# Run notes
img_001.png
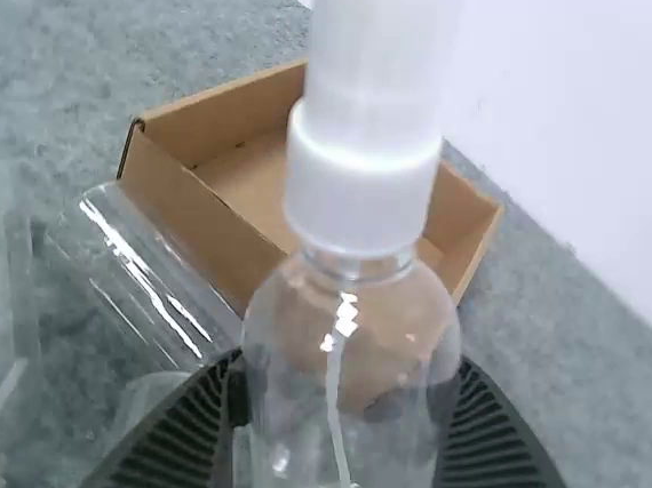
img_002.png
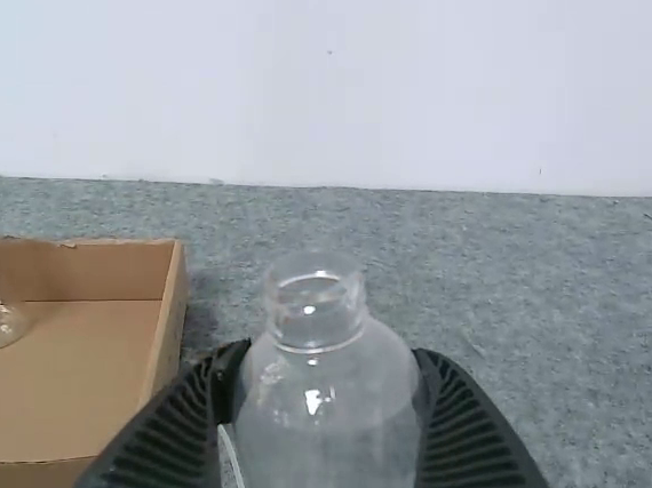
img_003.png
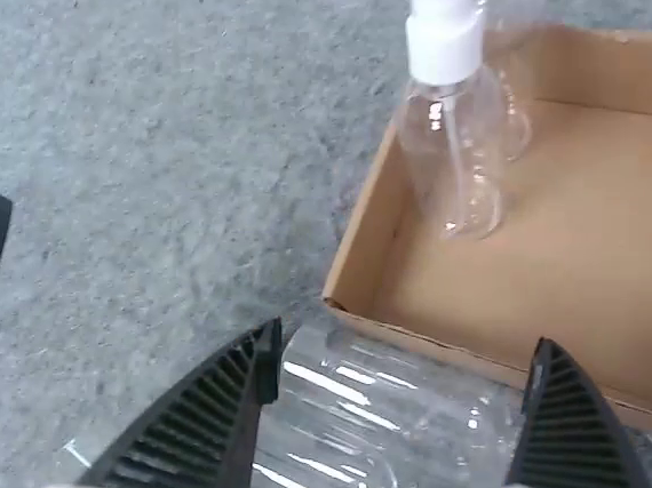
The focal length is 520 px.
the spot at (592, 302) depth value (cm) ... 23
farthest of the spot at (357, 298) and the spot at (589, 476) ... spot at (357, 298)
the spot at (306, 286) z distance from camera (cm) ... 27
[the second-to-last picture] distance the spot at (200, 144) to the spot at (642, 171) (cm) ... 39
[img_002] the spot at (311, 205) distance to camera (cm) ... 43
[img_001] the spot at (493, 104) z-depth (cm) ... 41
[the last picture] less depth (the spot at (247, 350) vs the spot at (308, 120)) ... spot at (247, 350)
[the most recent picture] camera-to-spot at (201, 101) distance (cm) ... 35
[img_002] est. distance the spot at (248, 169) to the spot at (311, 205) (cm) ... 8
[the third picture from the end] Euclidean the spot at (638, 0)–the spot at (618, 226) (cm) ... 15
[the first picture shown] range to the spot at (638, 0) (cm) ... 34
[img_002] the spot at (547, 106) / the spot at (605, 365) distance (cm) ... 22
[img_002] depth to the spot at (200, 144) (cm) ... 45
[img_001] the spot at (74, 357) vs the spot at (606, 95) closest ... spot at (74, 357)
